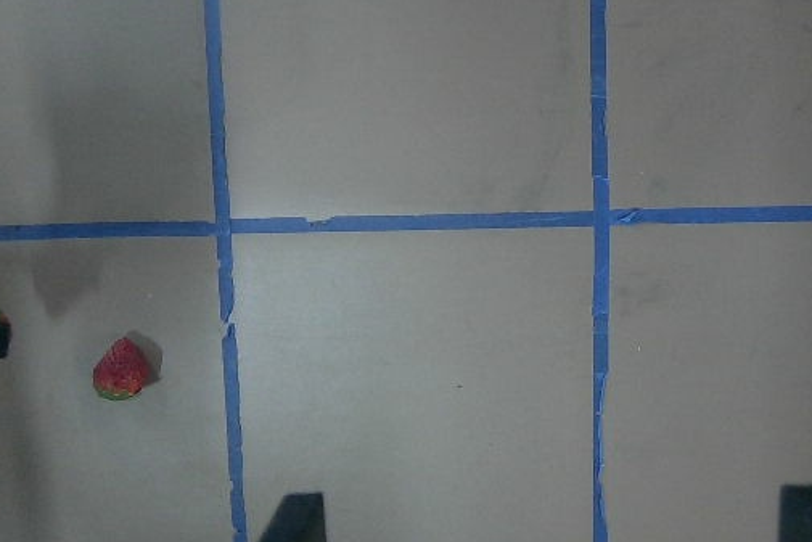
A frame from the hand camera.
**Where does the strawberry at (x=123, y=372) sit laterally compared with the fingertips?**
9.7 inches left

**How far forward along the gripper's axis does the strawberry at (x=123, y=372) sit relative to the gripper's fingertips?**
11.9 inches

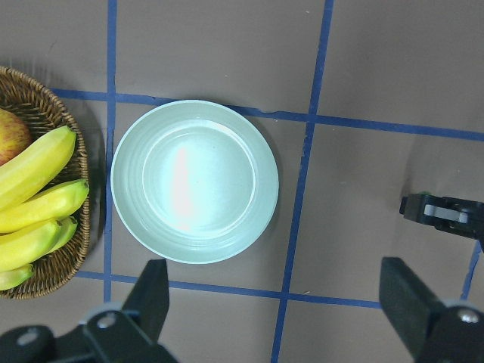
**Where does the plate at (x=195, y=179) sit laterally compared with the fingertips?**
3.2 inches left

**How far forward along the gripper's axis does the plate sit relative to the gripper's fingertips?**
10.8 inches

